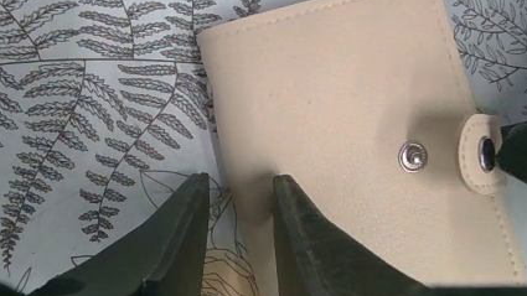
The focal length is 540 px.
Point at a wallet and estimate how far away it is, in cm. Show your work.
Pixel: (346, 107)
Endpoints: (225, 173), (498, 122)
Span in pixels = sqrt((498 - 225)^2 + (173 - 122)^2) = 278 px
Actual span ≈ 8.0 cm
Depth = focal length * actual span / span in pixels = 540 * 8.0 / 278 = 15.5 cm
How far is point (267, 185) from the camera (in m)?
0.149
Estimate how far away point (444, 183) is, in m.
0.156
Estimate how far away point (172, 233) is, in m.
0.100
